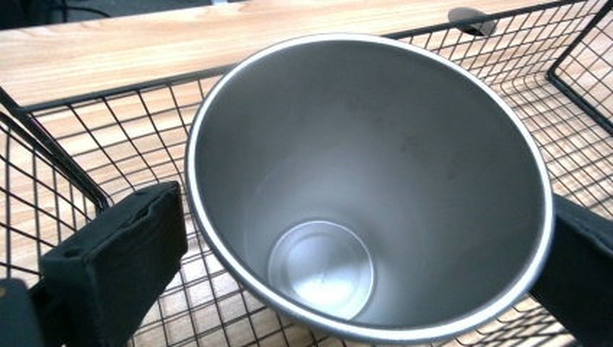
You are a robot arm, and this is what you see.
Not the length, the width: how wide is the steel cup? Answer in a sentence.
=> Measured across, the steel cup comes to 8.0 cm.
The steel cup — depth? Answer in a sentence.
=> The z-distance from the camera to the steel cup is 13.6 cm.
